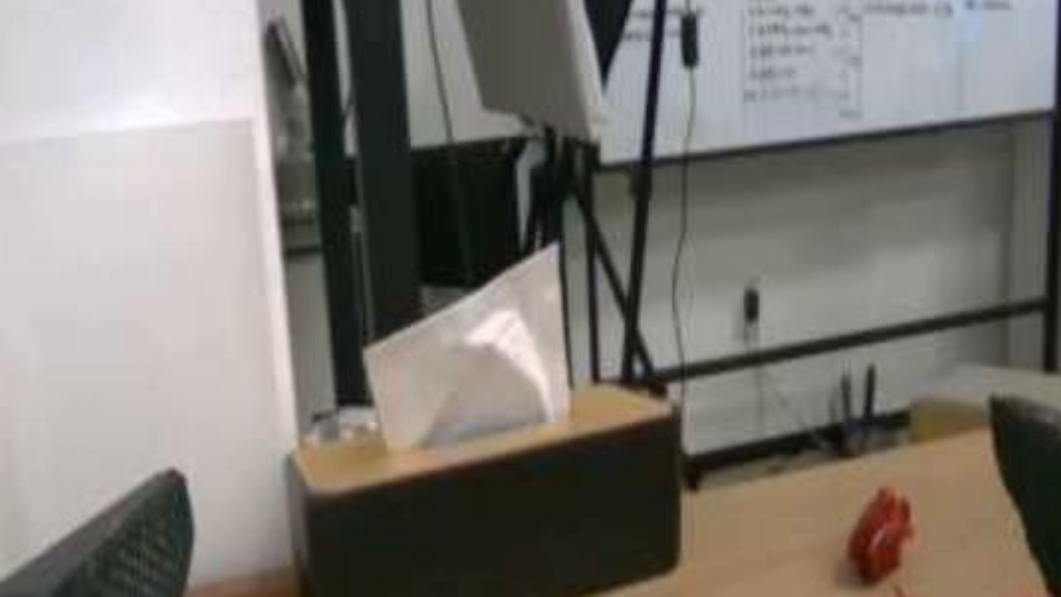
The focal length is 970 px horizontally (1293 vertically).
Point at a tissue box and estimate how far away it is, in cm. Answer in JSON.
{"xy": [423, 546], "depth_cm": 53.4}
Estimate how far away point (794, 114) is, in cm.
264.6
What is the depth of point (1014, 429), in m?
0.12
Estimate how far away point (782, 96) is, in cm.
262.2
